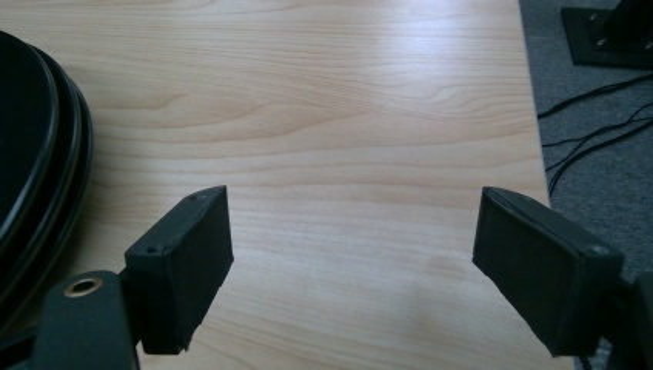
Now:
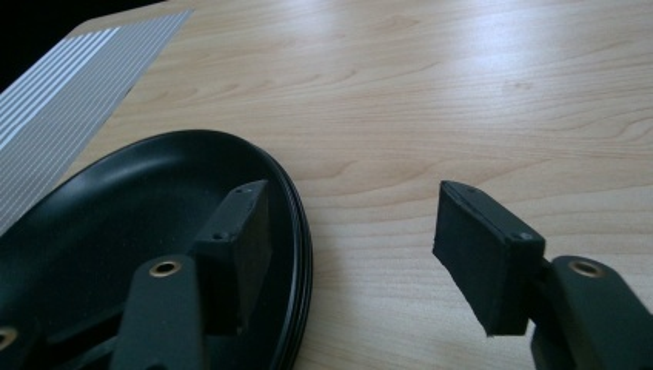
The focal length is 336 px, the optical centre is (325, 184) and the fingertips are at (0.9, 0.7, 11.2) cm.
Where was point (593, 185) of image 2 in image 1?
[395, 140]
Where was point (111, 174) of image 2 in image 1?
out of view
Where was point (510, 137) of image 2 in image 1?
[340, 88]
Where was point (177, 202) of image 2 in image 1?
out of view
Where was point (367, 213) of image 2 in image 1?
[181, 149]
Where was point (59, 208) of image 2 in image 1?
out of view
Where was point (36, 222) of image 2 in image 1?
out of view
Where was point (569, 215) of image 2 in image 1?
[368, 165]
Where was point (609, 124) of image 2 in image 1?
[425, 86]
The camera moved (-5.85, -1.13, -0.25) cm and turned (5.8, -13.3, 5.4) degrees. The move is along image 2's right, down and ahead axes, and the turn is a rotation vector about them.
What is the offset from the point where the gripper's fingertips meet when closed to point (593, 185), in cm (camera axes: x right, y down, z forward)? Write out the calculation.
In image 1: (395, 140)
Lens distortion: small
Corrected for the turn = (395, 140) rotated by (-5.8, 13.3, -5.4) degrees = (478, 162)
Parallax in x = 478 − 593 = -115 px
Pixels from centre = 478 − 325 = 153 px
Depth = (focal length × move right − pixels from centre × move ahead) ÷ parallax = (336 × (-5.85) − 153 × (-0.25)) ÷ (-115) = (-1965.6 − (-38.25)) ÷ (-115) = -1927.35 ÷ (-115) = 16.8 cm
Right of the camera = (x − centre x) × depth ÷ focal length = (593 − 325) × 16.8 ÷ 336 = 13.4 cm
Down from the camera = (y − centre y) × depth ÷ focal length = (185 − 184) × 16.8 ÷ 336 = 0.1 cm
From the fingertips = (right, down, depth) − fingertips = (13.4, 0.1, 16.8) − (0.9, 0.7, 11.2) = (12.5, -0.6, 5.6) cm
Between the fingers? no
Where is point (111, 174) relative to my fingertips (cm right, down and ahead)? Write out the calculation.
In image 1: out of view, so can't triangulate
Estimated depth ≈ 23.3 cm
Right of the camera ≈ -15.0 cm
Down from the camera ≈ -0.7 cm
From the fingertips = (right, down, depth) − fingertips = (-15.0, -0.7, 23.3) − (0.9, 0.7, 11.2) = (-15.9, -1.4, 12.1) cm
Between the fingers? no
